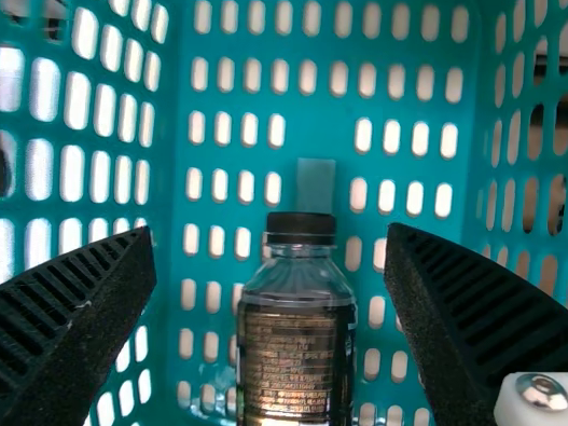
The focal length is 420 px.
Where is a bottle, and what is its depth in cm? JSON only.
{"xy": [298, 304], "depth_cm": 22.1}
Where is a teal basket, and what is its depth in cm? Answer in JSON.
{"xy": [165, 109], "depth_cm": 27.8}
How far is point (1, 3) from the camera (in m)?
0.162
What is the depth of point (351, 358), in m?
0.231
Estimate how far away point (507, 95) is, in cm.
23.0
